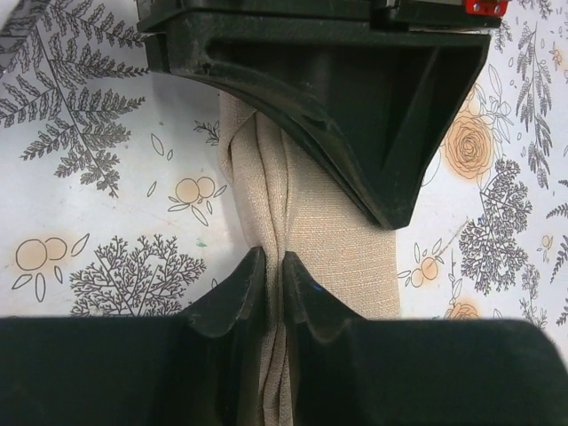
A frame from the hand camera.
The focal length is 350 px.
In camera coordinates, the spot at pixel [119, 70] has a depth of 135 millimetres.
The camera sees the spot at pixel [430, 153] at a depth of 134 millimetres.
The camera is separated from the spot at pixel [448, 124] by 128 millimetres.
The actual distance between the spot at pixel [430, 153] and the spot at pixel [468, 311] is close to 115 millimetres.
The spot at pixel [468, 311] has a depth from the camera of 200 millimetres.
